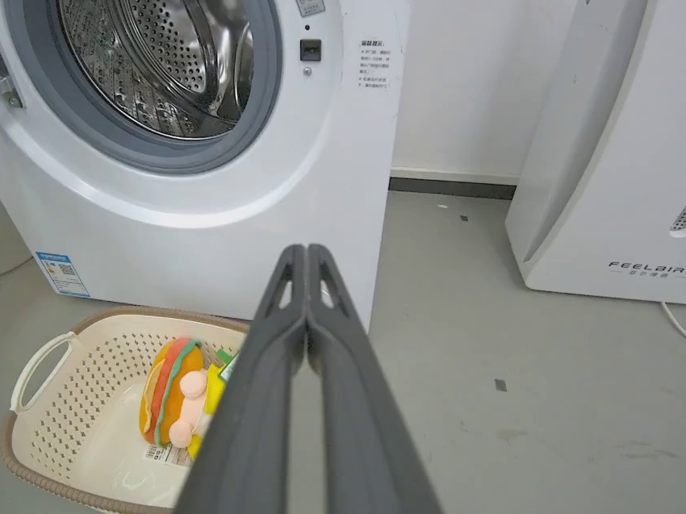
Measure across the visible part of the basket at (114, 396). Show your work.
Physical size ≈ 24.3 cm
Endpoints: (72, 499), (151, 308)
Size in the image = √((151 - 72)² + (499 - 308)²) = 207 px
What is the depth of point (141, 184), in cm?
57.8
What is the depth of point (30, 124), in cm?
55.1
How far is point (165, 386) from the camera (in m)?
0.522
